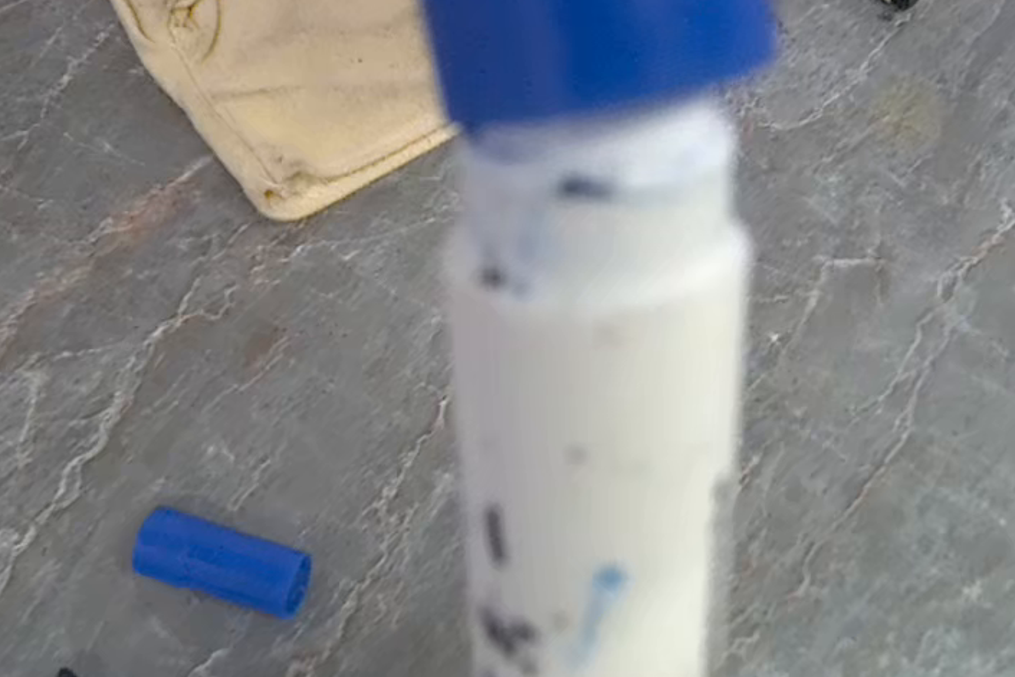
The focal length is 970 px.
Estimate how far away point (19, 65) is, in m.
0.269
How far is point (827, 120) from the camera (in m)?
0.266
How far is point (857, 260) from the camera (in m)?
0.247
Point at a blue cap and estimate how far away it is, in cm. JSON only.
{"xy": [196, 556], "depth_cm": 19.9}
